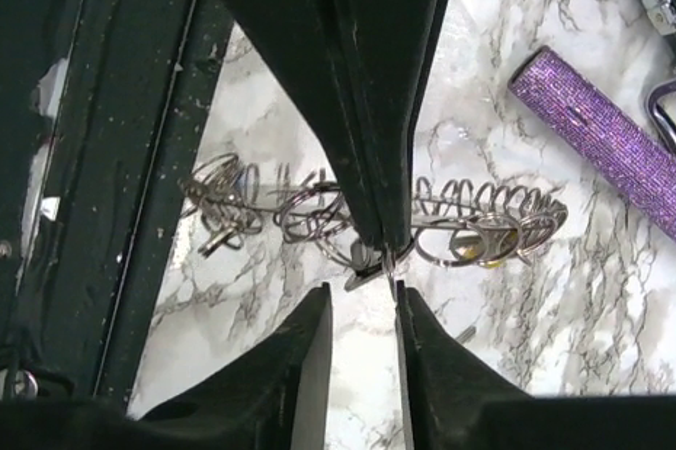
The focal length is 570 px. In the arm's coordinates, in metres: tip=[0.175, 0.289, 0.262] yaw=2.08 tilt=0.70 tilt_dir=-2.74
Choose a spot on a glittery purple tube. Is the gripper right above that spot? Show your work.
Glittery purple tube: pixel (579, 112)
Spot straight below the gripper: (345, 191)
Offset right in the picture: about 0.147 m
Offset up in the picture: about 0.052 m
Picture right, in the arm's axes = (cos(yaw), sin(yaw)) = (cos(2.08), sin(2.08)) = (-0.487, 0.873)
Picture up, in the arm's axes = (-sin(yaw), cos(yaw)) = (-0.873, -0.487)
Move = offset right * picture right + offset up * picture up = 0.147 * (-0.487, 0.873) + 0.052 * (-0.873, -0.487) = (-0.117, 0.103) m
New position = tip + move = (0.175, 0.289) + (-0.117, 0.103) = (0.058, 0.392) m
Length of the move = sqrt((-0.117)^2 + 0.103^2) = 0.156 m
Lined up (within 0.02 m)? 0.156 >= 0.02, so no
